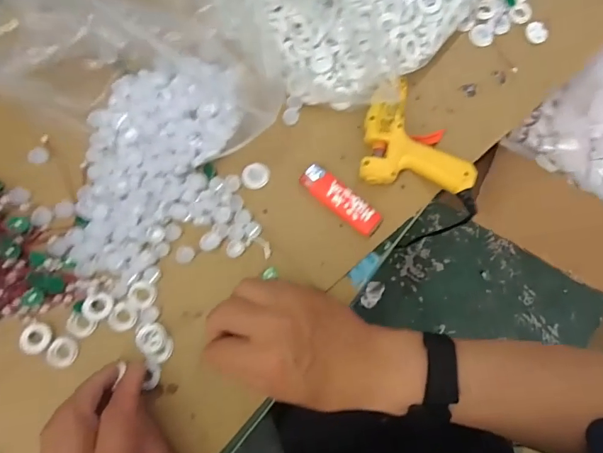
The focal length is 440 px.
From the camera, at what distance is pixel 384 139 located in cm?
39.0

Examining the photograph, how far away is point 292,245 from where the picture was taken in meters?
0.397

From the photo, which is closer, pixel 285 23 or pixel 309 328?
pixel 309 328

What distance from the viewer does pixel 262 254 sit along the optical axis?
15.67 inches

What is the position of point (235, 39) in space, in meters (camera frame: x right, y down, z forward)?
(-0.058, -0.171, 0.409)

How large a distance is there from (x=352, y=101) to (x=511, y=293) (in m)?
0.899

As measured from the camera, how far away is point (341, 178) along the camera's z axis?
0.409 meters

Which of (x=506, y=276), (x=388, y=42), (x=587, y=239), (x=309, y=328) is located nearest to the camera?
(x=309, y=328)

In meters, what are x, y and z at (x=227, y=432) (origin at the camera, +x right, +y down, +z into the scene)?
(-0.062, 0.177, 0.385)

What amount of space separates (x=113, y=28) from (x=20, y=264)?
21.4 centimetres

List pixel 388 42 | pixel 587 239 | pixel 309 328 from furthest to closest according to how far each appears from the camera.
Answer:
1. pixel 587 239
2. pixel 388 42
3. pixel 309 328

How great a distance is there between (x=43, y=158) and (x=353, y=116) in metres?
0.278

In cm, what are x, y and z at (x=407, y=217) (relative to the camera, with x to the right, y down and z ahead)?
(10.2, -0.9, 40.7)

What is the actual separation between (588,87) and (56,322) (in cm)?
81.0

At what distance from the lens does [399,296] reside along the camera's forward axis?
1.101m

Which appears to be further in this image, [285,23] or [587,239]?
[587,239]

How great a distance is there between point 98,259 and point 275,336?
17.7 cm

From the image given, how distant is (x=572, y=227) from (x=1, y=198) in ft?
2.390

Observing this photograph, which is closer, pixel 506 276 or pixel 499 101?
pixel 499 101

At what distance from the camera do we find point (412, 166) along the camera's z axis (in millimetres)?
389

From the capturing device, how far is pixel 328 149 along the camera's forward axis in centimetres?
41.2

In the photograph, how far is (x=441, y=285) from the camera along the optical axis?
1102 millimetres

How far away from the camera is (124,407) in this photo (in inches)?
13.66
